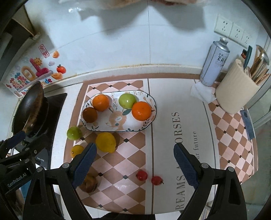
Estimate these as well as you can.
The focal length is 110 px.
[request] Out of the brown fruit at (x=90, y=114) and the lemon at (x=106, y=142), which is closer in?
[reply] Pretty sure it's the lemon.
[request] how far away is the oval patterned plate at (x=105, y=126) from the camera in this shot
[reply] I'd estimate 34.3 cm.
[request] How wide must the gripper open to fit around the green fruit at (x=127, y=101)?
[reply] It measures about 5.3 cm.
